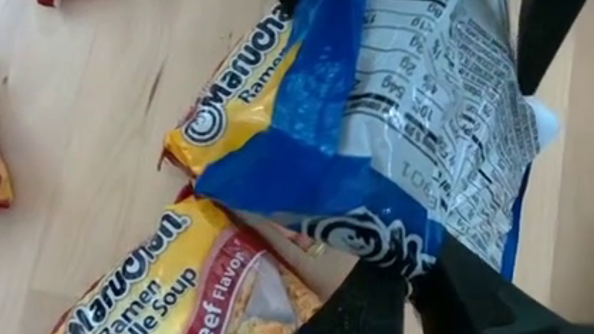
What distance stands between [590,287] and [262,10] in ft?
0.805

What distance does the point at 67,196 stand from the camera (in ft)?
0.900

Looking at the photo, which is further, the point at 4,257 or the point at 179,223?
the point at 4,257

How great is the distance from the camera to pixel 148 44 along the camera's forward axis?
286 millimetres

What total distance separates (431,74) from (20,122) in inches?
10.72

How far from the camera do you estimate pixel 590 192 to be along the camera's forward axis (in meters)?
0.241

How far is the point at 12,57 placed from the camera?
0.966 feet

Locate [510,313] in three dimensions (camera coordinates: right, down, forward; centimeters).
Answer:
(3.1, 2.1, 6.3)

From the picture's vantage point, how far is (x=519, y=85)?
0.107m

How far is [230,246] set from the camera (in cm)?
22.4

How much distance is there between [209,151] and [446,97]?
16.4cm

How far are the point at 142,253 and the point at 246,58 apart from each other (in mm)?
109

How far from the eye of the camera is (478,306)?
66 millimetres

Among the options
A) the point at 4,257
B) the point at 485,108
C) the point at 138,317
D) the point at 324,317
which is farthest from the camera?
the point at 4,257

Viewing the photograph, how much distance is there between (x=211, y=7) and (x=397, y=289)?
25.0 centimetres

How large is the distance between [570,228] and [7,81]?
1.097 feet

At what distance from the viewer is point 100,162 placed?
0.276 meters

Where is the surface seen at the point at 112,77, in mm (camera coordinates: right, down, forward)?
(-106, -52, 285)

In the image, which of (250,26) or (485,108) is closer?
(485,108)

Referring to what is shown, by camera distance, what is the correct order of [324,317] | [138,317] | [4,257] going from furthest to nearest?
1. [4,257]
2. [138,317]
3. [324,317]

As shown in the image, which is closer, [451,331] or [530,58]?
[451,331]

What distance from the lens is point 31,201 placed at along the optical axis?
0.276 m

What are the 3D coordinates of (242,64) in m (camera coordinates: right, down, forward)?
(-0.027, -0.052, 0.243)
